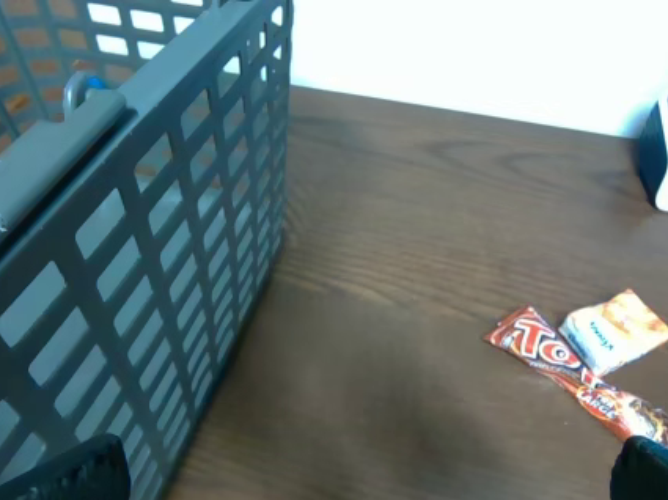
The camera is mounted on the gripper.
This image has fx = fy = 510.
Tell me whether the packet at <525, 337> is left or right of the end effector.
right
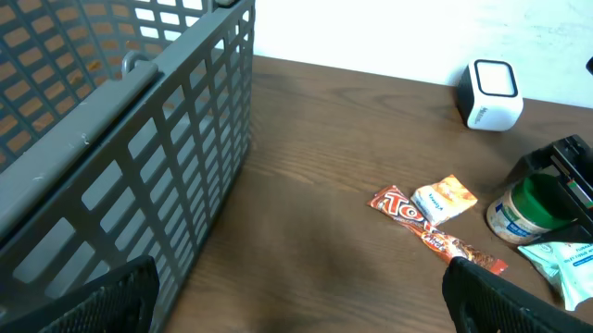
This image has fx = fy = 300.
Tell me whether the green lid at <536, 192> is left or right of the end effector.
right
